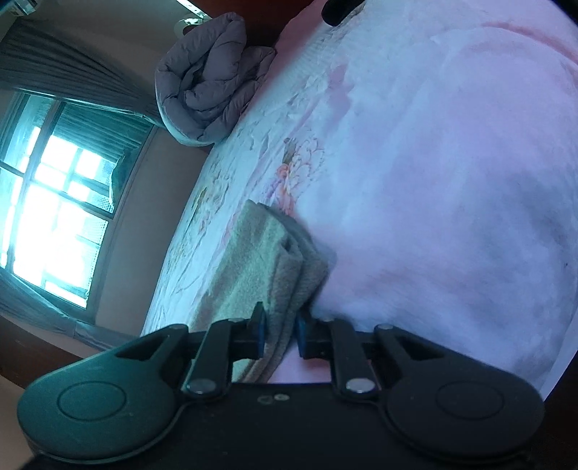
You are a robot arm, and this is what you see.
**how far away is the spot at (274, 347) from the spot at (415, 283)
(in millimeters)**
The distance is about 78 millimeters.

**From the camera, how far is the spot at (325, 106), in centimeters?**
About 23.5 centimeters.

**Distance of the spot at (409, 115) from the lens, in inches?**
It's 5.2 inches away.

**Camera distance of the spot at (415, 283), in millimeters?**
102 millimeters.

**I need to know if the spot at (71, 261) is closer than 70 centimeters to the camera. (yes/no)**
No

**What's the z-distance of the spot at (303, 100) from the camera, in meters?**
0.298 meters, roughly.

